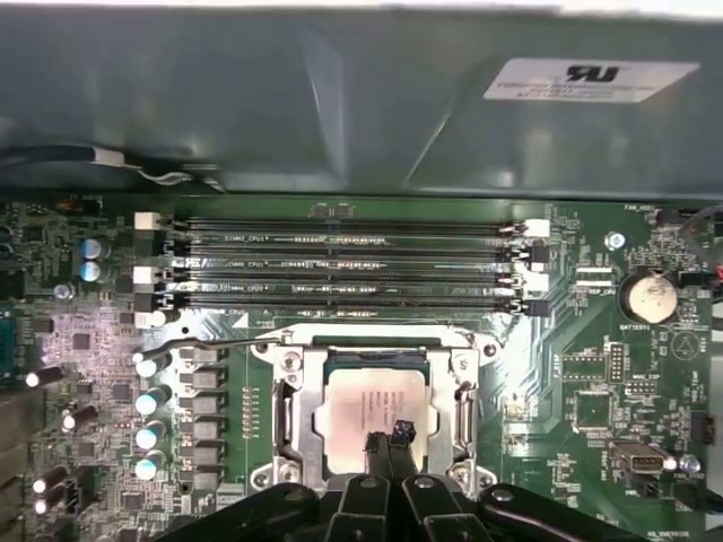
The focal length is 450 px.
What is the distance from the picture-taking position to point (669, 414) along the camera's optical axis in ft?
0.624

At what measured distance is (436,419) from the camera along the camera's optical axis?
18.1cm

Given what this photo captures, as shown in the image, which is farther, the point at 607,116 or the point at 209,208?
the point at 209,208

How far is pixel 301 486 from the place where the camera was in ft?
0.339

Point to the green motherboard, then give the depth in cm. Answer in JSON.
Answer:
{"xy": [588, 385], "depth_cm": 18.9}

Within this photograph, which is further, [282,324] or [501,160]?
[282,324]

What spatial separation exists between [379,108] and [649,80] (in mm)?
49

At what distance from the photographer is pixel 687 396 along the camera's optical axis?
190 millimetres

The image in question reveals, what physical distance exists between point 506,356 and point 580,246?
5.6cm

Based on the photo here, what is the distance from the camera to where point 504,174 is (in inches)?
5.95

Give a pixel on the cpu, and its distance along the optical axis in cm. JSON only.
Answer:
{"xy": [373, 400], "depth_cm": 17.9}

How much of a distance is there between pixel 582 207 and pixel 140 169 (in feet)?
0.566

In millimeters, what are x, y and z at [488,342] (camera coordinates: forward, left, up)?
(187, -54, -27)

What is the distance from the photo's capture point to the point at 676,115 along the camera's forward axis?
9.2 cm

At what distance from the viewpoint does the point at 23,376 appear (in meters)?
0.184

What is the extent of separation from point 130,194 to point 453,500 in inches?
6.55

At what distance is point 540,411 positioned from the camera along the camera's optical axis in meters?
0.189

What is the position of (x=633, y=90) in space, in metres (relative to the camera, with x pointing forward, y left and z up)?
(0.079, -0.049, 0.033)

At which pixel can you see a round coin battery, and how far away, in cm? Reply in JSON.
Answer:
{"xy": [650, 296], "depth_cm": 18.2}

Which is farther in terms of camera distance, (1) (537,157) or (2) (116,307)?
(2) (116,307)
